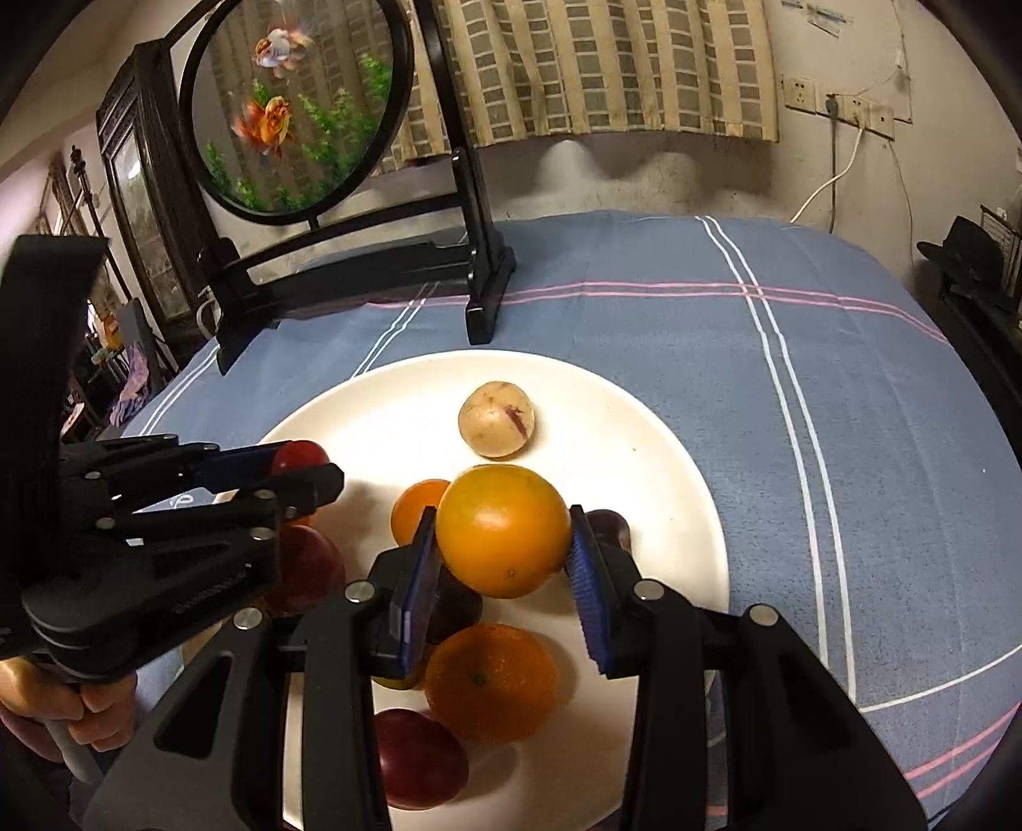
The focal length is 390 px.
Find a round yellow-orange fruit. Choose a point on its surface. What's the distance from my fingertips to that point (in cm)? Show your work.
Where the fingertips would meet: at (509, 525), depth: about 12.9 cm
Round yellow-orange fruit: at (503, 529), depth: about 9.3 cm
Ahead = object depth - fingertip depth = 9.3 - 12.9 = -3.6 cm
Right of the fingertips: about -0.2 cm
Down from the fingertips: about -0.9 cm
Straight-line distance = sqrt(ahead^2 + right^2 + down^2) = sqrt((-3.6)^2 + (-0.2)^2 + (-0.9)^2) = 3.7 cm
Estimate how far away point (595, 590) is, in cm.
7.9
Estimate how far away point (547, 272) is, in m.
0.347
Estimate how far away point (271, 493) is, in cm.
12.1
